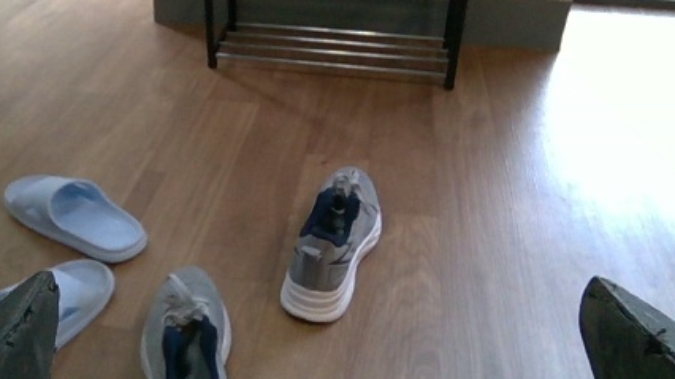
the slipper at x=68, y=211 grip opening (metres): 0.09
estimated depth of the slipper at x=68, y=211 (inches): 33
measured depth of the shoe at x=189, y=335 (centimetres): 57
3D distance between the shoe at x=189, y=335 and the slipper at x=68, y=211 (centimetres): 35
